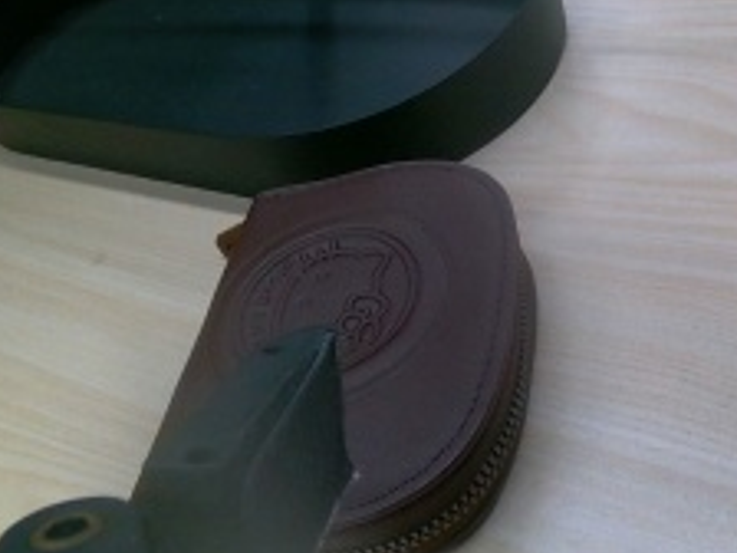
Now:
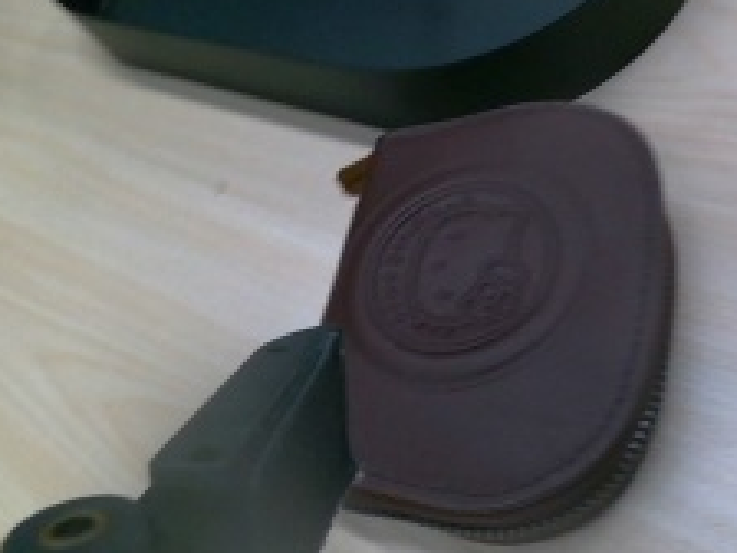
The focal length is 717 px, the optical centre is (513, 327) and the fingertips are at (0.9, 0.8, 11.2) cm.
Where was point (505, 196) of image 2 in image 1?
[371, 239]
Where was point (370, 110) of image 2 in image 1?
[249, 180]
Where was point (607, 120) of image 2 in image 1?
[467, 172]
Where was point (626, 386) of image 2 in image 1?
[480, 397]
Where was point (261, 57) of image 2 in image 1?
[144, 131]
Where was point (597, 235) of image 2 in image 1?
[454, 267]
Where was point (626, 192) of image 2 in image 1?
[484, 229]
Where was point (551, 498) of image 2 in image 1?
[409, 507]
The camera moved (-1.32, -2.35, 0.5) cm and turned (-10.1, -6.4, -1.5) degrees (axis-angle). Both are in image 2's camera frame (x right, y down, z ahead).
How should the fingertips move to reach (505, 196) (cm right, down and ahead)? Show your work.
Match in image 1: (371, 239)
Lens distortion: small
With the camera's turn undone = (371, 239) rotated by (10.1, 6.4, 1.5) degrees = (453, 106)
Parallax in y = 106 - 196 = -90 px
Pixels from centre = 106 - 327 = -221 px
Depth = (focal length · move down - pixels from centre · move ahead) / parallax = (717 · (-2.35) - (-221) · 0.5) / (-90) = (-1684.95 - (-110.5)) / (-90) = -1574.45 / (-90) = 17.5 cm
Right of the camera = (x - centre x) · depth / focal length = (505 - 513) · 17.5 / 717 = -0.2 cm
Down from the camera = (y - centre y) · depth / focal length = (196 - 327) · 17.5 / 717 = -3.2 cm
Offset = (right, down, depth) - fingertips = (-0.2, -3.2, 17.5) - (0.9, 0.8, 11.2) = (-1.1, -4.0, 6.3) cm
Is that point where the fingertips would close? no
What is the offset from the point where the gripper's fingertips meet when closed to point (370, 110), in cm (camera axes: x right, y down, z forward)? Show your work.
Match in image 1: (249, 180)
Lens distortion: small
With the camera's turn undone = (249, 180) rotated by (10.1, 6.4, 1.5) degrees = (331, 43)
Parallax in y = 43 - 110 = -67 px
Pixels from centre = 43 - 327 = -284 px
Depth = (focal length · move down - pixels from centre · move ahead) / parallax = (717 · (-2.35) - (-284) · 0.5) / (-67) = (-1684.95 - (-142)) / (-67) = -1542.95 / (-67) = 23.0 cm
Right of the camera = (x - centre x) · depth / focal length = (370 - 513) · 23.0 / 717 = -4.6 cm
Down from the camera = (y - centre y) · depth / focal length = (110 - 327) · 23.0 / 717 = -7.0 cm
Offset = (right, down, depth) - fingertips = (-4.6, -7.0, 23.0) - (0.9, 0.8, 11.2) = (-5.5, -7.8, 11.8) cm
Is that point where the fingertips would close? no
